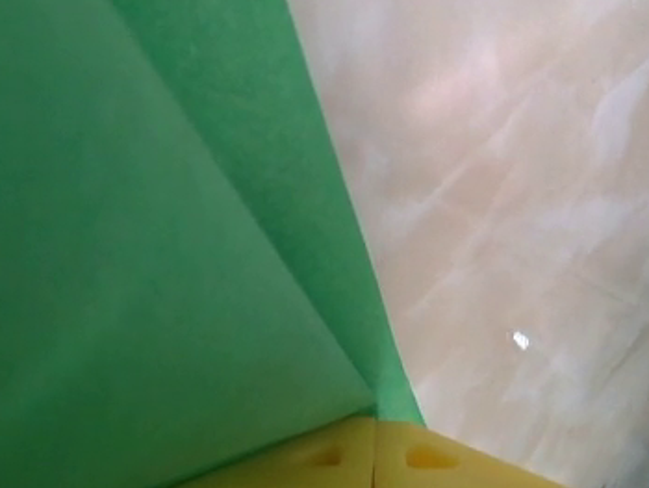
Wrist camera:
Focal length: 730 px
camera distance: the green paper seen at [28, 203] less than point [564, 294]? -> Yes.
How far is it from point [101, 446] over to the green paper seen at [28, 203]? -> Looks like 2.5 centimeters.
What is the direct line distance between point [306, 41] and point [232, 210]? -> Roughly 1.6 centimeters in a straight line.
So how far away from us is point [306, 41] in this picture? -> About 6.4 centimeters from the camera.
Which is the far one, point [546, 114] or point [169, 286]? -> It's point [546, 114].
